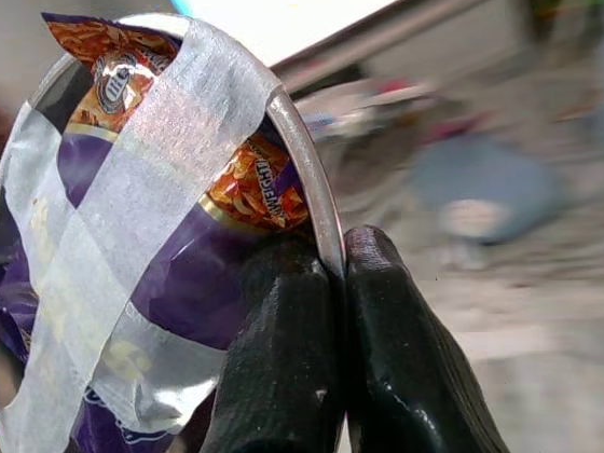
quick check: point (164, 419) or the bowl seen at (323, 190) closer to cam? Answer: It looks like the bowl seen at (323, 190) is nearer.
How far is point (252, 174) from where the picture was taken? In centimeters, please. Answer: Roughly 9.4 cm from the viewpoint.
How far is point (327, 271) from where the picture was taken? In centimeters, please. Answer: Approximately 8.0 cm.
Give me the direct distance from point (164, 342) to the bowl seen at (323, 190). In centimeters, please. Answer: Somewhere around 6.1 cm.
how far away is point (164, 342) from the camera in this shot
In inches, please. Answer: The depth is 4.4 in.
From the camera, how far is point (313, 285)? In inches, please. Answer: It's about 2.8 in away.
